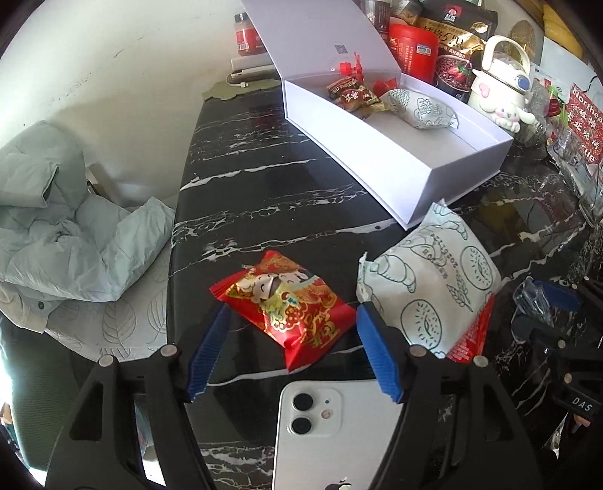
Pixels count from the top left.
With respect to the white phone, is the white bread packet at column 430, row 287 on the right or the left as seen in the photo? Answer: Right
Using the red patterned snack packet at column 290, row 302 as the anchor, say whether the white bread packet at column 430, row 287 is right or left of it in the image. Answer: Right
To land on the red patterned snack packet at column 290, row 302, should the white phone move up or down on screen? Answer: Up
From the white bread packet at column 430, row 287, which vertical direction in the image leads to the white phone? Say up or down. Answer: Down
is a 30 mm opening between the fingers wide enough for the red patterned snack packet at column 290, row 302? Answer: No
